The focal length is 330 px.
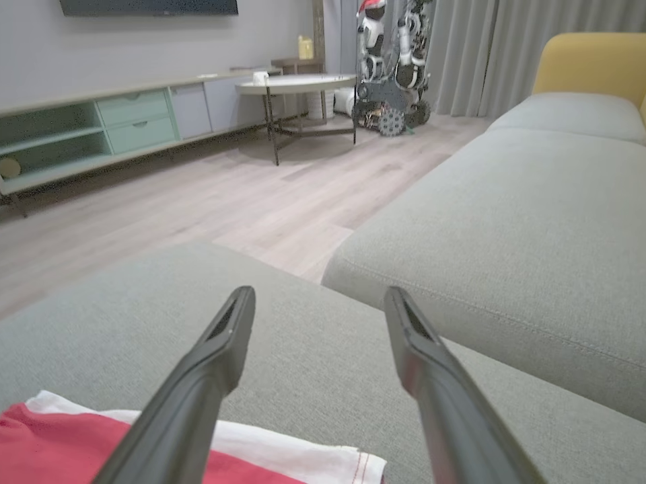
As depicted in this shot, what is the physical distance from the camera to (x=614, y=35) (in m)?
1.945

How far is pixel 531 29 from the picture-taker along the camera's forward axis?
2.725 meters

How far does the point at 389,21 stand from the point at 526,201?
126.51 inches

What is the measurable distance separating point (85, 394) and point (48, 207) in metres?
1.934

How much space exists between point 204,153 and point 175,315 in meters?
2.318

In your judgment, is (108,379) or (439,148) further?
(439,148)

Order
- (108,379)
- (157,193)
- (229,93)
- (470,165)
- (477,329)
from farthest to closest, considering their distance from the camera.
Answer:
(229,93), (157,193), (470,165), (477,329), (108,379)

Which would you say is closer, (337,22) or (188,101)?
(188,101)

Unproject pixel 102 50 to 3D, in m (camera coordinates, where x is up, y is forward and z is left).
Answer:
(1.146, 1.994, 1.313)

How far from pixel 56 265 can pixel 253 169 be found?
3.982 feet

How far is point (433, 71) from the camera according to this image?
10.724ft

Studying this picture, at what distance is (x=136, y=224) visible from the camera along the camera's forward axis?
154.2cm

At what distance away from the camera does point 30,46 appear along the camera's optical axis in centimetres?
172.1

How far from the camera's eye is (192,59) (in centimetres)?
244.0

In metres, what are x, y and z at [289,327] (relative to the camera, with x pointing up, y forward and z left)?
(-0.102, 0.390, 0.041)

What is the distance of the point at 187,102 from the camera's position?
214.1cm

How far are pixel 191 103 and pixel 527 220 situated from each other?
213.0cm

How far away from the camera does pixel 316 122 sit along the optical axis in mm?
3156

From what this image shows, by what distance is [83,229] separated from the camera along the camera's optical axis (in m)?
1.506

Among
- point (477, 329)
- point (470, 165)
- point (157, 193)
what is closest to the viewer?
point (477, 329)

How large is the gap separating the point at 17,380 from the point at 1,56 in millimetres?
2139

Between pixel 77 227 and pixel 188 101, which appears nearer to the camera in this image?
pixel 77 227

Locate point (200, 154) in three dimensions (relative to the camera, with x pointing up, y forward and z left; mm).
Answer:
(640, 2470, 901)
